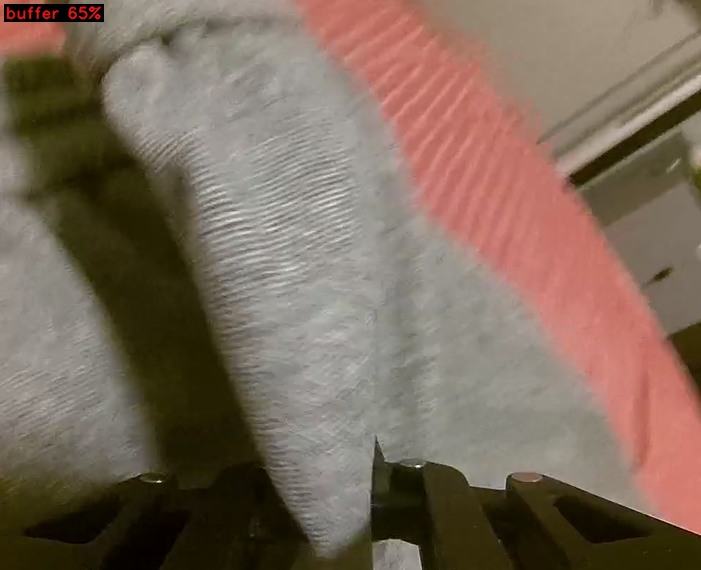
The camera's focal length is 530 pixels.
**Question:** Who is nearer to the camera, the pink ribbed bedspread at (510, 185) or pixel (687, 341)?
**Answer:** Should be the pink ribbed bedspread at (510, 185).

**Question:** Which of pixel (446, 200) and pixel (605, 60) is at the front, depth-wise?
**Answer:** It's pixel (446, 200).

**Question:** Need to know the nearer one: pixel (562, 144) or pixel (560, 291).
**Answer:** pixel (560, 291)

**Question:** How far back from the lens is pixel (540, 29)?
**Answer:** Roughly 4.8 feet from the viewpoint.

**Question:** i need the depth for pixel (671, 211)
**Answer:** I'd say 3.7 feet.

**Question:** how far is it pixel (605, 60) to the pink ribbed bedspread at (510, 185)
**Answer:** Around 4.5 feet.

